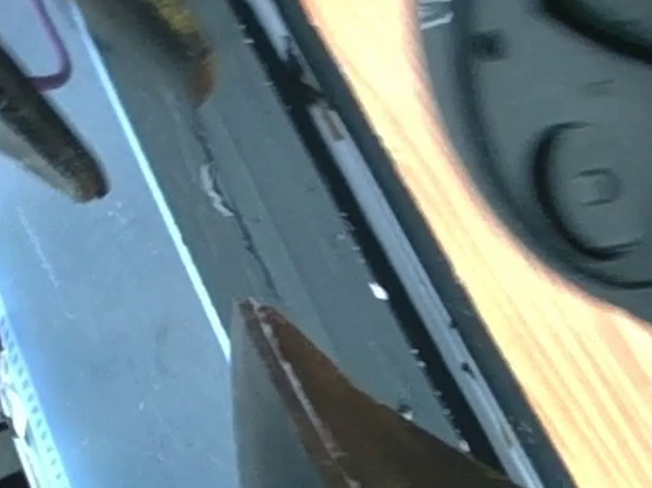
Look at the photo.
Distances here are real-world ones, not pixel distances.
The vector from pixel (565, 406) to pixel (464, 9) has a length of 19.2 centimeters.
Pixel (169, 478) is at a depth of 59.8 centimeters.
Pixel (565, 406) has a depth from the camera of 32.7 centimeters.
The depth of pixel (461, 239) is 34.6 centimeters.
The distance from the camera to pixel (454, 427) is 37.3 centimeters.
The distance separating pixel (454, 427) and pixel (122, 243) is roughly 25.9 centimeters.
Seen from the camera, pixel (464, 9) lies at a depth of 16.0 centimeters.
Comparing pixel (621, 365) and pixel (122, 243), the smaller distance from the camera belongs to pixel (621, 365).
